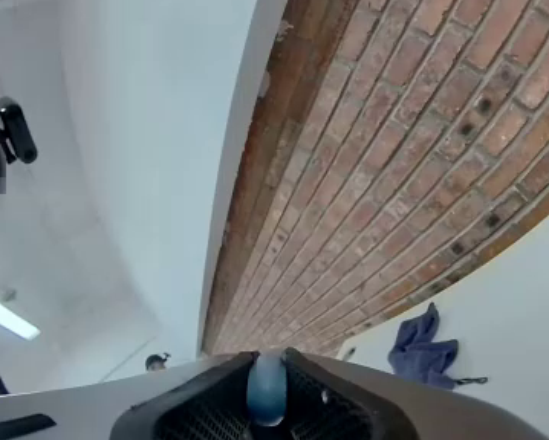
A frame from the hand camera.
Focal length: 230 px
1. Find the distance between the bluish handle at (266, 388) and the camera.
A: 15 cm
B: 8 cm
B: 8 cm
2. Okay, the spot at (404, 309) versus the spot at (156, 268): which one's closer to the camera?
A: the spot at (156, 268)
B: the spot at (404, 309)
B: the spot at (404, 309)
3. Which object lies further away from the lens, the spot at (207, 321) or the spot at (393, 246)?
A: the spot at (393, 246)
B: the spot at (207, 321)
B: the spot at (207, 321)
